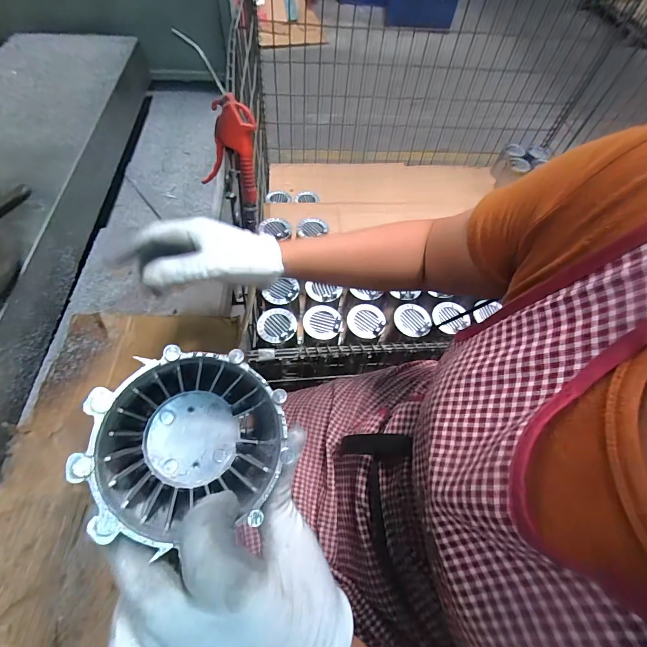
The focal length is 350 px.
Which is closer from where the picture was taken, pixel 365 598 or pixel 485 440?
pixel 485 440

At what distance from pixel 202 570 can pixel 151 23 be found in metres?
1.085

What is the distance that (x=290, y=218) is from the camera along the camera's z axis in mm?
1131

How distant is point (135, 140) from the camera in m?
0.741

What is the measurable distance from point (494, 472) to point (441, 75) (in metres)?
1.336

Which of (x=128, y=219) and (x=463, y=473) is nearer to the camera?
(x=463, y=473)

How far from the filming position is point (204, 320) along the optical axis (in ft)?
1.432

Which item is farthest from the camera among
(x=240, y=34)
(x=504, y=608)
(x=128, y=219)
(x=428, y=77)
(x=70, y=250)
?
(x=428, y=77)

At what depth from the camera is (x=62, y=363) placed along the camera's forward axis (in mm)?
414

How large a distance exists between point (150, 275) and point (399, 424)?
30.8cm

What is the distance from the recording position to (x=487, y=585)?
0.212 meters

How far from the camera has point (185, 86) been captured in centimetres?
83.6

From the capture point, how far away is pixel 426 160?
4.781ft

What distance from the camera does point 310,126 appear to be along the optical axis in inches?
53.21

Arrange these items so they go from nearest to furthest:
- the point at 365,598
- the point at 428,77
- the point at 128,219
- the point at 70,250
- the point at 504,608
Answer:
1. the point at 504,608
2. the point at 365,598
3. the point at 70,250
4. the point at 128,219
5. the point at 428,77

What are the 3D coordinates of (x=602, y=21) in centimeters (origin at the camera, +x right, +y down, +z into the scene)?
(85.2, -91.9, 107.1)

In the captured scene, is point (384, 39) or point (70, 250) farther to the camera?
point (384, 39)

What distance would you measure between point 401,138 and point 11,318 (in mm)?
1380

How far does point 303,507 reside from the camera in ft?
1.543

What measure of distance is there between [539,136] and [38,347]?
5.385ft

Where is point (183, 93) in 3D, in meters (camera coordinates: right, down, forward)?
(-0.329, -0.538, 0.824)

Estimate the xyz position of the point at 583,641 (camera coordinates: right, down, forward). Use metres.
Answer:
(0.127, 0.155, 0.172)

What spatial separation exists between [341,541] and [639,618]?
35.4cm
